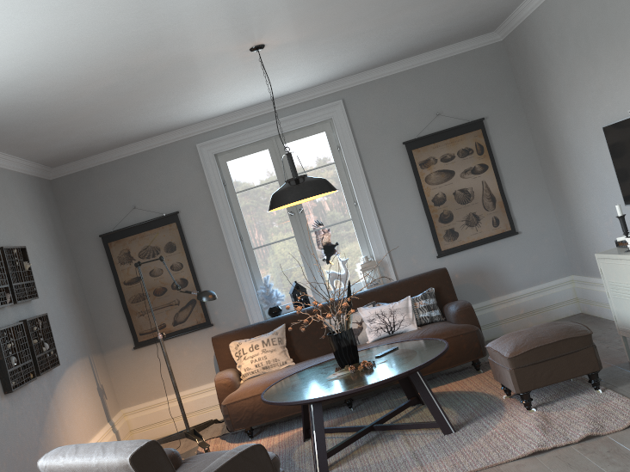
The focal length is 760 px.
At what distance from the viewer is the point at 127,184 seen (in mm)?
7169

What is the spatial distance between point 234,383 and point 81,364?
1.39 m

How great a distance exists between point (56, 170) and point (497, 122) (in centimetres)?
417

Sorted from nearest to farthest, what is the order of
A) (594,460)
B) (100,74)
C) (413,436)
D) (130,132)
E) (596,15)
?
1. (594,460)
2. (100,74)
3. (413,436)
4. (596,15)
5. (130,132)

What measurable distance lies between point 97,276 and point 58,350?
133cm

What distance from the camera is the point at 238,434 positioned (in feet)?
20.4

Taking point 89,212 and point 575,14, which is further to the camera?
point 89,212

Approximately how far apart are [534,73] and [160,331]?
13.4 feet

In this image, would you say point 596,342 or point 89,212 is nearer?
point 596,342

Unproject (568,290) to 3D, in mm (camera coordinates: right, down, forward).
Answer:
(2357, 508, 7266)

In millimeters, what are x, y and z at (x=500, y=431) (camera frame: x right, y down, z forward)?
(1081, 1142, 4507)

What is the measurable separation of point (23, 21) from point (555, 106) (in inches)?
180

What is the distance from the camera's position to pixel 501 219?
725cm

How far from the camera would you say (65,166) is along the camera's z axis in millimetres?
7088

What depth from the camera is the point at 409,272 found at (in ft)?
23.8

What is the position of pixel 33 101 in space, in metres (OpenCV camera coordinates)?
(-1.76, -0.84, 4.70)

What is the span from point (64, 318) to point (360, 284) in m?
2.73

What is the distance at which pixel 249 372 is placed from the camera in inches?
249

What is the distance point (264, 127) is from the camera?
7.19m

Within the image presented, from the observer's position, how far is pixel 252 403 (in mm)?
5865

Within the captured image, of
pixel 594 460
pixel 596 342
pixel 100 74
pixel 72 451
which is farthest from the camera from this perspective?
pixel 596 342

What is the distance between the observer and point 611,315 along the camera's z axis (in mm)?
6579

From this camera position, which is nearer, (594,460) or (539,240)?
(594,460)
